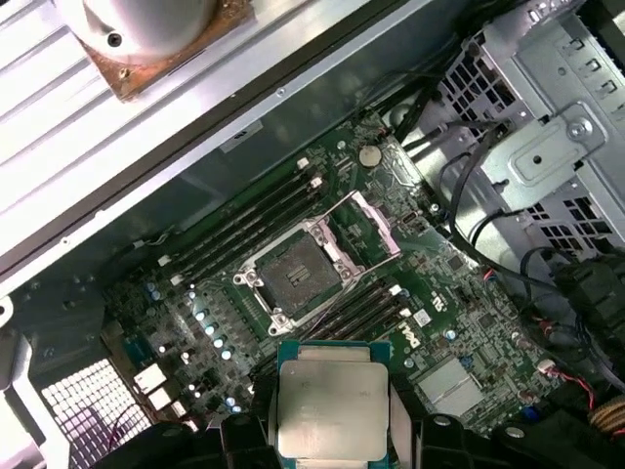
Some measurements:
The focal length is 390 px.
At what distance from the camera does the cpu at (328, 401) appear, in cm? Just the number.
15.0
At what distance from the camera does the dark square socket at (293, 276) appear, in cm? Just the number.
34.6
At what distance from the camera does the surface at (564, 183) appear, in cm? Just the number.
28.3
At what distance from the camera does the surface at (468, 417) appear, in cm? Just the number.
34.3
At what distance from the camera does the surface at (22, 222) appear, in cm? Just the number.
37.4
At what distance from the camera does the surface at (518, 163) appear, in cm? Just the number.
26.8
